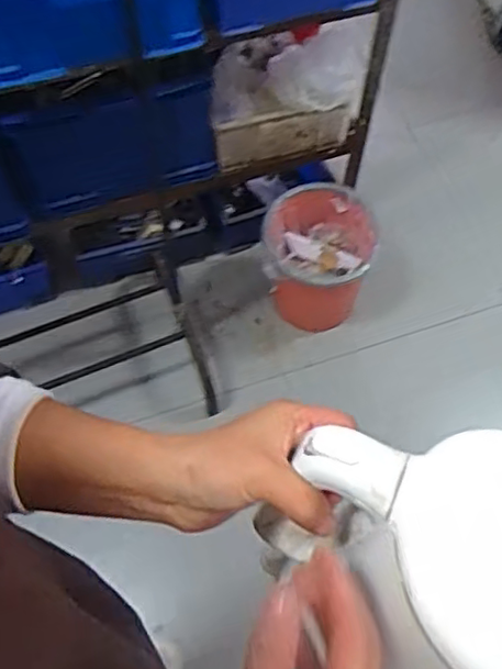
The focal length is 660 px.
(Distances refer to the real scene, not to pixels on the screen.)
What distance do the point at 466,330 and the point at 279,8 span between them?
2.801 ft

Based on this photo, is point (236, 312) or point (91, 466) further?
point (236, 312)

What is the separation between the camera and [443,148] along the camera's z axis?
1727mm

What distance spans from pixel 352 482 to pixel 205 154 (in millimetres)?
1034

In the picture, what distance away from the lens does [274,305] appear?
4.969 ft

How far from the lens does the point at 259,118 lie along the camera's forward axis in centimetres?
123.3

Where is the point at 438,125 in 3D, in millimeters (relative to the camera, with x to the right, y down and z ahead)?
(511, -567, 1717)

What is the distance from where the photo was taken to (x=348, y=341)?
58.80 inches

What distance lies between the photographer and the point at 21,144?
1.090 m

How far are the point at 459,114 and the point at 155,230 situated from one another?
0.923m

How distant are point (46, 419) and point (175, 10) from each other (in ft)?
2.498

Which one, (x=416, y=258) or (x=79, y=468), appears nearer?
(x=79, y=468)

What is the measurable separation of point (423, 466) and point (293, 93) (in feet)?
3.336

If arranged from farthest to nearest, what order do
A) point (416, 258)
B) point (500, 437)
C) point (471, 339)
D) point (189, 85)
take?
point (416, 258) > point (471, 339) > point (189, 85) > point (500, 437)

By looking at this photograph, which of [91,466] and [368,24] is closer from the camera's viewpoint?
[91,466]

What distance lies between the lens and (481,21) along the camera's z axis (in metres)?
1.996

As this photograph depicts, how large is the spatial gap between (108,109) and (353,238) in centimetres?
58.6

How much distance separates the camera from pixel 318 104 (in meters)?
1.216

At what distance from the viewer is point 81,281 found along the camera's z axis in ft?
5.078

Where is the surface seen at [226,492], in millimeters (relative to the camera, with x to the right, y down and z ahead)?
(-12, 78, 349)

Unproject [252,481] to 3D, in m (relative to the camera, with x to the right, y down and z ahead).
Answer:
(0.001, 0.072, 0.346)

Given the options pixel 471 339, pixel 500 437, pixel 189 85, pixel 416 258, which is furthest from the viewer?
pixel 416 258

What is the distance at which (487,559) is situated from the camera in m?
0.335
